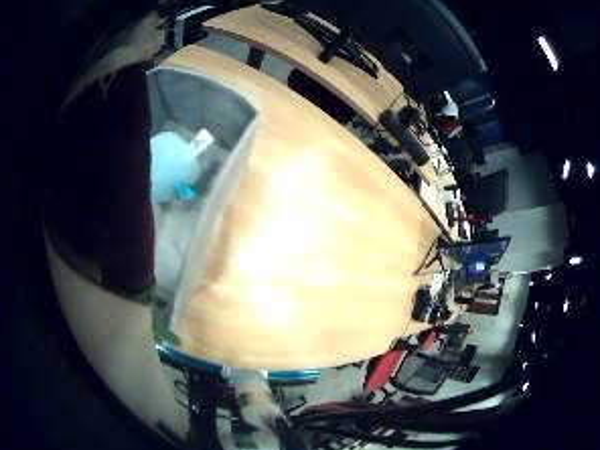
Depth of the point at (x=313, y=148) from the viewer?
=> 380 mm.
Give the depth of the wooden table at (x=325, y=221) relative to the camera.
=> 390 mm.
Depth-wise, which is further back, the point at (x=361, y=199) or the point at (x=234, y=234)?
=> The point at (x=361, y=199).
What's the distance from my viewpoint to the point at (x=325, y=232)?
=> 389 mm.
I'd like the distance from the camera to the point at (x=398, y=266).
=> 523 mm.
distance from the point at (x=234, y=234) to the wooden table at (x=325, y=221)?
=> 218 mm.
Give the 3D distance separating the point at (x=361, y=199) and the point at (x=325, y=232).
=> 169 mm.
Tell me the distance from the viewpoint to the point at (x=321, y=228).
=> 385 mm.
